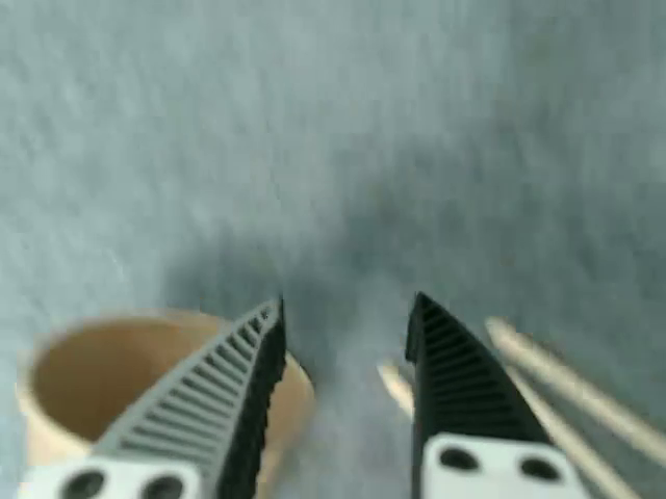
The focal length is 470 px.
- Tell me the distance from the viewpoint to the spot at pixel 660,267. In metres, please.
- roughly 0.149 metres
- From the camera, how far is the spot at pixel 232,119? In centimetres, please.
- roughly 17.4 centimetres
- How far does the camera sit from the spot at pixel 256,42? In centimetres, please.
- roughly 17.2 centimetres
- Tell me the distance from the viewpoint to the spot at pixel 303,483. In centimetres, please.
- roughly 16.2 centimetres
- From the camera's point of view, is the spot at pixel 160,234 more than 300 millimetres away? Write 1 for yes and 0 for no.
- 0
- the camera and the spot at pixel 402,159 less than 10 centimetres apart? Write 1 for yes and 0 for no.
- 0
